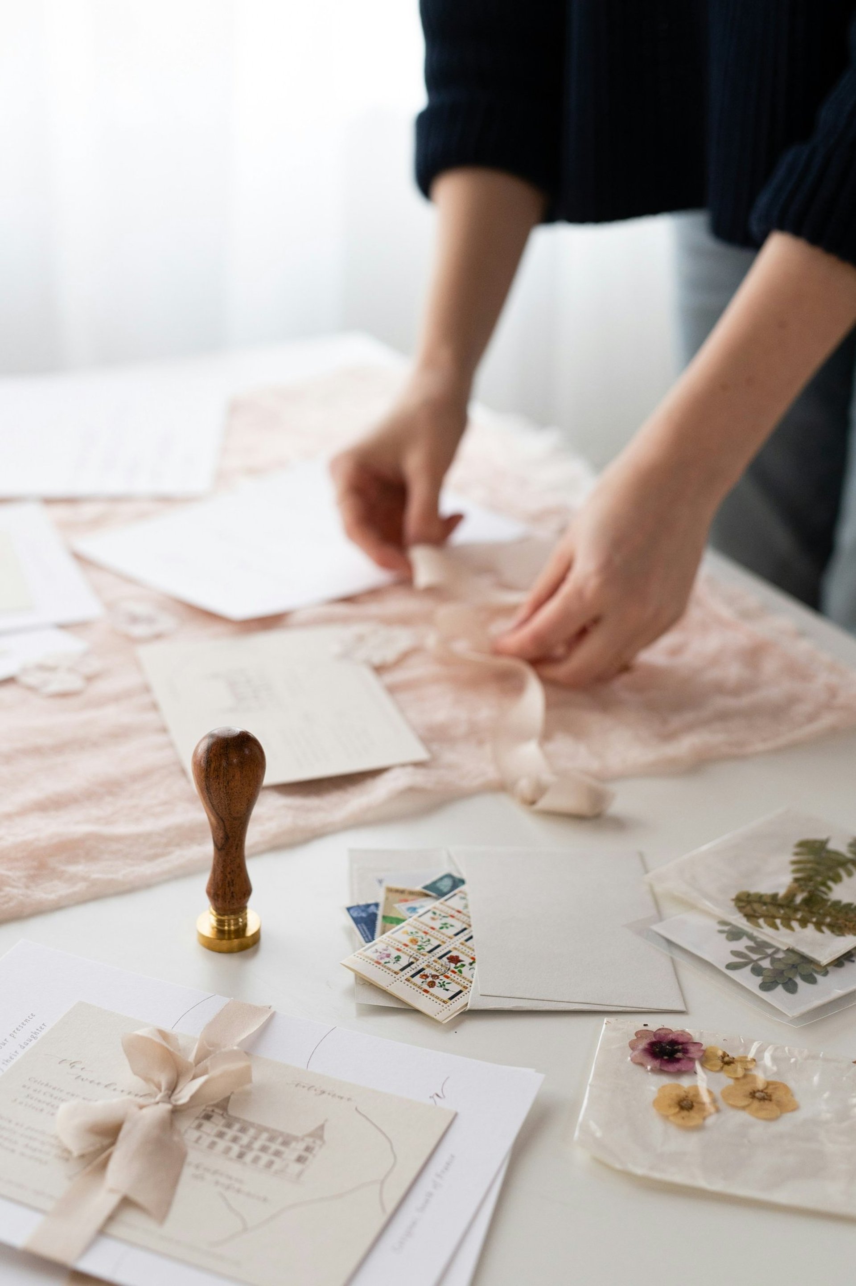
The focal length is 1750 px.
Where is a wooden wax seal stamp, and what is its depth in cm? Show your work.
Location: (229, 833)
Endpoints: (229, 728), (229, 949)
Span in pixels = 949 - 728 = 221 px
Real span ≈ 8.8 cm
Distance from the camera = focal length * real span / span in pixels = 1750 * 8.8 / 221 = 69.7 cm
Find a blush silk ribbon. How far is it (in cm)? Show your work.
Location: (530, 700)
Endpoints: (430, 546), (572, 816)
Span in pixels = sqrt((572 - 430)^2 + (816 - 546)^2) = 305 px
Real span ≈ 15.1 cm
Distance from the camera = focal length * real span / span in pixels = 1750 * 15.1 / 305 = 86.6 cm
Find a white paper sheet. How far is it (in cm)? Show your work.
Location: (260, 546)
Endpoints: (86, 557), (523, 530)
Span in pixels = sqrt((523 - 86)^2 + (557 - 530)^2) = 438 px
Real span ≈ 25.8 cm
Distance from the camera = focal length * real span / span in pixels = 1750 * 25.8 / 438 = 103.1 cm
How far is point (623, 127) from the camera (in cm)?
105.9
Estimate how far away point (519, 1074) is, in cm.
65.6
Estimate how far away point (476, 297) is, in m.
1.069
